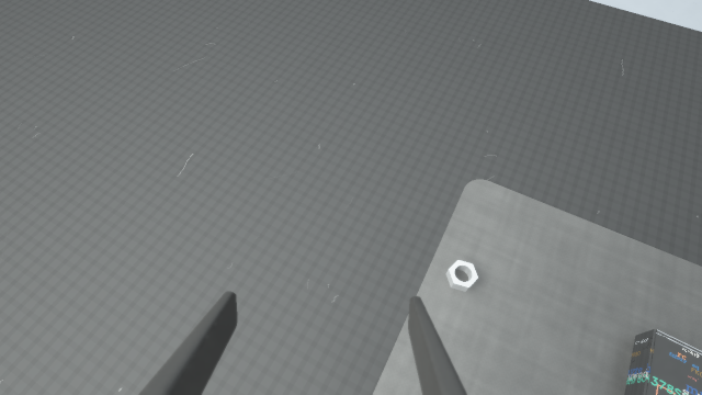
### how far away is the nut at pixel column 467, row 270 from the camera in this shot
Looking through the camera, the nut at pixel column 467, row 270 is about 246 mm away.

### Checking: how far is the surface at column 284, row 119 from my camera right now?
The z-distance from the camera to the surface at column 284, row 119 is 318 mm.

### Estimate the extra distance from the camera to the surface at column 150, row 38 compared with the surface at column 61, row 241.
The surface at column 150, row 38 is more remote from the camera than the surface at column 61, row 241 by 109 mm.

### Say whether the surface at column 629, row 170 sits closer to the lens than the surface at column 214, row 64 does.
Yes.

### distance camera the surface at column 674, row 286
In camera coordinates, the surface at column 674, row 286 has a depth of 245 mm.

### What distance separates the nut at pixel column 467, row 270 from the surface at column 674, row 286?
Measured in 3D, the distance from the nut at pixel column 467, row 270 to the surface at column 674, row 286 is 130 mm.

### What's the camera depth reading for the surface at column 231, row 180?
Seen from the camera, the surface at column 231, row 180 lies at a depth of 287 mm.

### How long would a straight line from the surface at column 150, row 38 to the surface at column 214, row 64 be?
The estimated distance from the surface at column 214, row 64 to the surface at column 150, row 38 is 75 mm.

